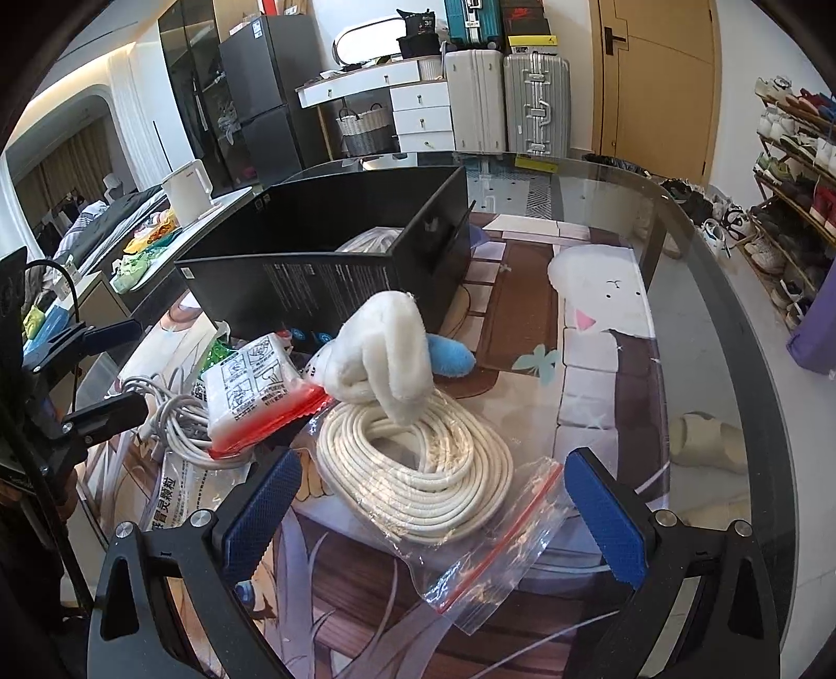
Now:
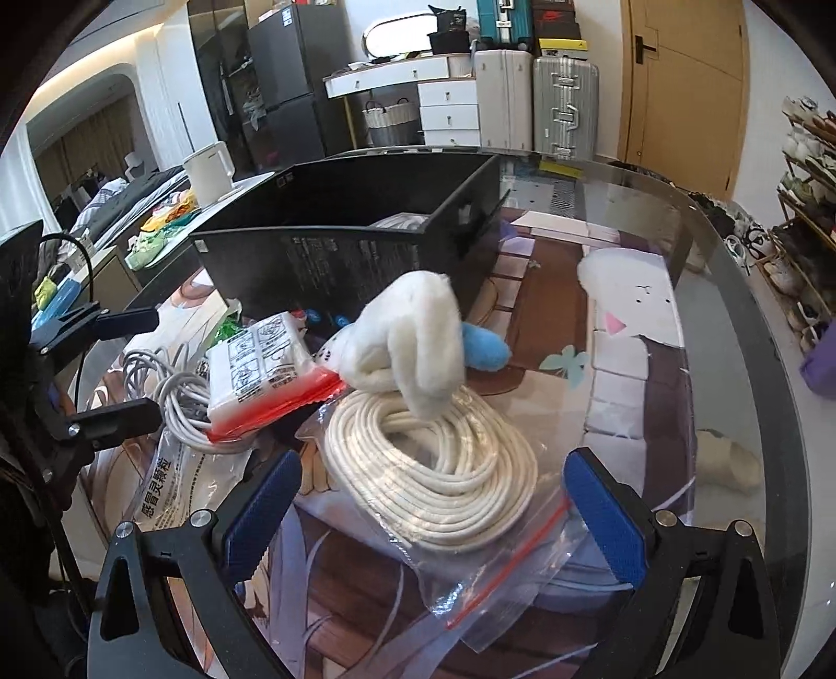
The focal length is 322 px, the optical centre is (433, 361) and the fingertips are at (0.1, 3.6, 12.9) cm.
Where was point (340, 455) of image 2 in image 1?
[330, 462]
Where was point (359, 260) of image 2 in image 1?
[336, 282]
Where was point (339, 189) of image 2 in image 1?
[314, 208]
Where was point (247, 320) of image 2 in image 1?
[236, 341]
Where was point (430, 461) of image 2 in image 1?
[414, 461]
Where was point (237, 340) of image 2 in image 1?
[229, 362]
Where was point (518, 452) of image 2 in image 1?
[493, 448]
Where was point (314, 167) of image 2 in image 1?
[289, 187]
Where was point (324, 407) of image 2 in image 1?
[313, 419]
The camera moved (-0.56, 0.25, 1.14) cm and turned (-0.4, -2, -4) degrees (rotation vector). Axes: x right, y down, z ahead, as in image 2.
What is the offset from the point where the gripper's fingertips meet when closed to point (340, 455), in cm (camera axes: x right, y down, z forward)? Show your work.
Match in image 1: (330, 462)
Lens distortion: small
Without the rotation = (330, 462) rotated by (0.4, 2, 4) degrees = (336, 452)
Shift in x = 336 - 340 = -4 px, too small to triangulate
Estimated depth ≈ 10.8 cm
Right of the camera ≈ -3.4 cm
Down from the camera ≈ 3.3 cm
Offset = (right, down, depth) - fingertips = (-3.4, 3.3, 10.8) - (0.1, 3.6, 12.9) = (-3.5, -0.3, -2.1) cm
Would closing now pinch that exact spot? maybe
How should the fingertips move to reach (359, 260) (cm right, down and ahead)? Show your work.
Match in image 1: (336, 282)
Lens distortion: small
Without the rotation = (336, 282) rotated by (0.4, 2, 4) degrees = (354, 274)
Shift in y = 274 - 260 = 14 px
Pixels from centre = 274 - 361 = -87 px
Depth = (focal length · move down - pixels from centre · move ahead) / shift = (322 · 0.25 - (-87) · 1.14) / 14 = (80.5 - (-99.18)) / 14 = 179.68 / 14 = 12.8 cm
Right of the camera ≈ -3.2 cm
Down from the camera ≈ -4.3 cm
Offset = (right, down, depth) - fingertips = (-3.2, -4.3, 12.8) - (0.1, 3.6, 12.9) = (-3.3, -7.9, -0.1) cm
Would closing now pinch that exact spot? no
